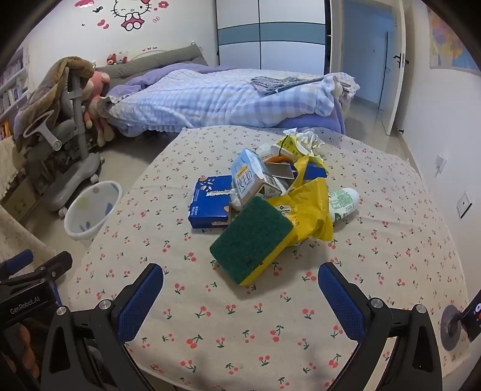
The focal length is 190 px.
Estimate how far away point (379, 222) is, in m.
0.256
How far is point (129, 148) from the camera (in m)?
1.239
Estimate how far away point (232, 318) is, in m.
0.174
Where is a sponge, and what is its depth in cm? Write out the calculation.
Location: (259, 232)
Endpoints: (226, 271), (279, 211)
Span in pixels = sqrt((279 - 226)**2 + (271 - 211)**2) = 80 px
Real span ~ 8.5 cm
Distance = focal length * real span / span in pixels = 190 * 8.5 / 80 = 20.2 cm
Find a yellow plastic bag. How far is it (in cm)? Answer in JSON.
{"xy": [304, 204], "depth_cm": 21.1}
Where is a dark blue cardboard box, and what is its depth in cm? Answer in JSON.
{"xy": [209, 205], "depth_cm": 25.9}
